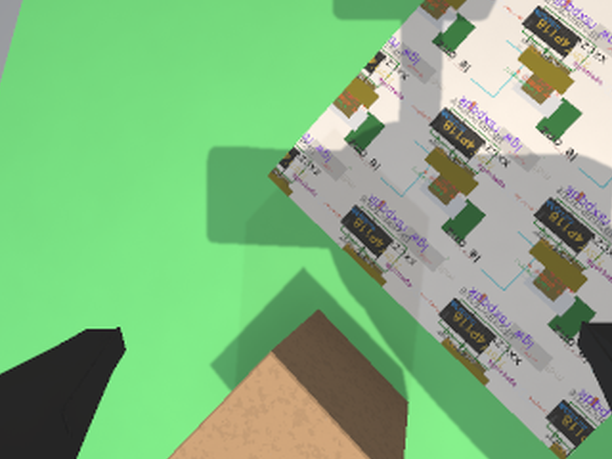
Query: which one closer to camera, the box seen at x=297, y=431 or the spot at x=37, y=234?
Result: the box seen at x=297, y=431
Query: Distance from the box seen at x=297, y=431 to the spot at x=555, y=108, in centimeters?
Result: ~19.3 cm
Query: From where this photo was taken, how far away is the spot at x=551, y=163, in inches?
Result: ~8.8 in
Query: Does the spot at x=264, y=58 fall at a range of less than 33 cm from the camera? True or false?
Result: true
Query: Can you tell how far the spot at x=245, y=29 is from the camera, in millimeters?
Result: ~263 mm
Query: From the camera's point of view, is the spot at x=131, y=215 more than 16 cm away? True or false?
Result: true
